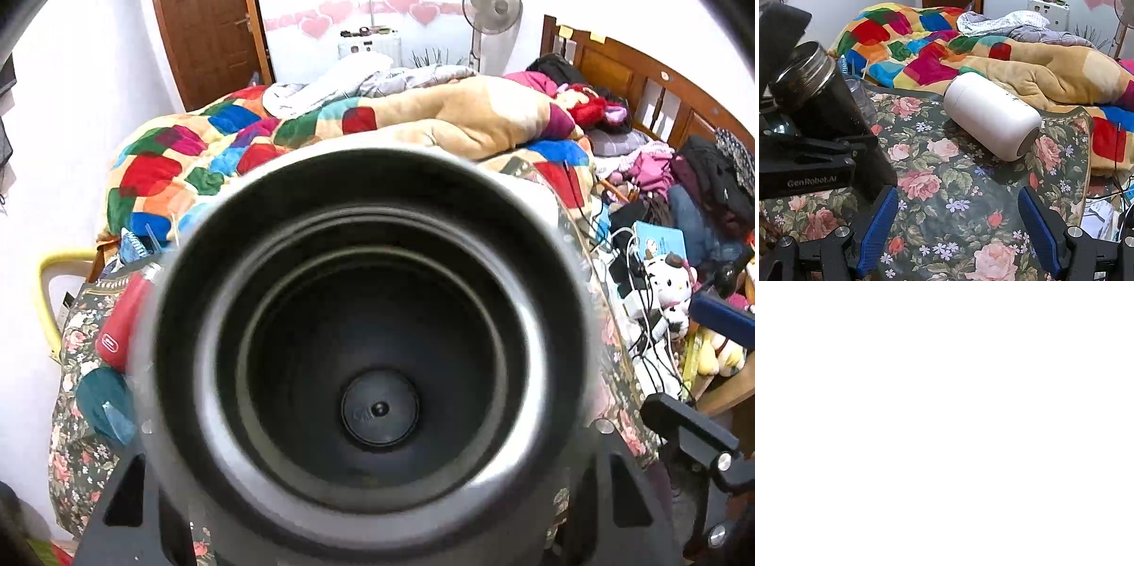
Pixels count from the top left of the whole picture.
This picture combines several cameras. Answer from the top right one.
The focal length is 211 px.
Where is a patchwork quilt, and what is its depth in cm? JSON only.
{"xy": [963, 55], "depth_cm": 72.4}
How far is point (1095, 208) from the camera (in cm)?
39.7
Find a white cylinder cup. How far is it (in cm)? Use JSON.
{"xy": [993, 117], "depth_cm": 26.4}
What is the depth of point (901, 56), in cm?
77.4
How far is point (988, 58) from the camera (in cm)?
68.8
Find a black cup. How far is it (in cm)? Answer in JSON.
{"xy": [827, 103], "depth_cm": 13.6}
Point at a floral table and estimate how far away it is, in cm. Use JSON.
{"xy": [963, 211], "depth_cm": 25.3}
